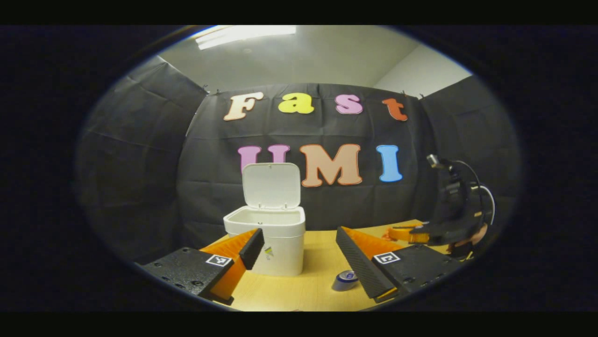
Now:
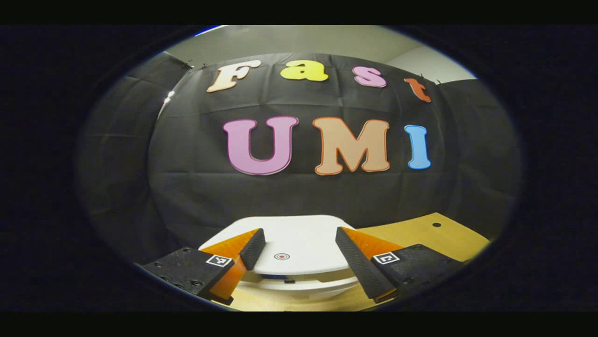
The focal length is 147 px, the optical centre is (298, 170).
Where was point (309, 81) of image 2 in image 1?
[299, 113]
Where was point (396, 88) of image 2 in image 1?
[372, 112]
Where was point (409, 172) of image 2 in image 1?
[381, 184]
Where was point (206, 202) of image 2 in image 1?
[221, 205]
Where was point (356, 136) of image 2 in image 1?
[332, 158]
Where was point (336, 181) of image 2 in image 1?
[317, 191]
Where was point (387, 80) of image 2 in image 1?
[364, 105]
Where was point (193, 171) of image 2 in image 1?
[213, 181]
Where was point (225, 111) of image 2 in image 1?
[239, 138]
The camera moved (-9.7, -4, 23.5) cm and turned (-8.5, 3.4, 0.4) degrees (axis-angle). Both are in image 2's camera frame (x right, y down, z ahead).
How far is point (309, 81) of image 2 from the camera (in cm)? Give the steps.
In image 1: (299, 113)
Lens distortion: too large to triangulate
Estimated depth ≈ 56.0 cm
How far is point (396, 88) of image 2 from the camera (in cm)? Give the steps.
In image 1: (372, 112)
Lens distortion: too large to triangulate
Estimated depth ≈ 54.4 cm
